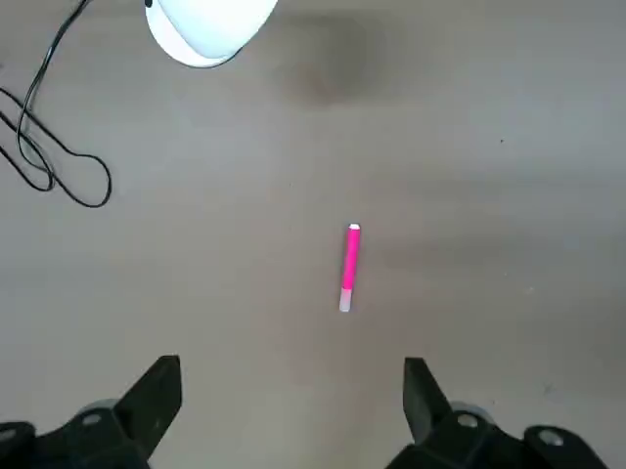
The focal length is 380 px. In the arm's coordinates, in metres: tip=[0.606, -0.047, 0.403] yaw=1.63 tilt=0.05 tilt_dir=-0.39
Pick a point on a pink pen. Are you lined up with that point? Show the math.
Pink pen: pixel (353, 241)
Spot straight below the gripper: (320, 226)
Gap right in the picture ≈ 0.048 m
Gap up in the picture ≈ -0.021 m
Picture right, in the arm's axes = (cos(yaw), sin(yaw)) = (cos(1.63), sin(1.63)) = (-0.059, 0.998)
Picture up, in the arm's axes = (-sin(yaw), cos(yaw)) = (-0.998, -0.059)
Move = gap right × picture right + gap up × picture up = 0.048 × (-0.059, 0.998) + (-0.021) × (-0.998, -0.059) = (0.018, 0.049) m
New position = tip + move = (0.606, -0.047) + (0.018, 0.049) = (0.624, 0.002) m
Distance to move = √(0.018² + 0.049²) = 0.052 m
Lined up (within 0.02 m)? 0.052 ≥ 0.02, so no
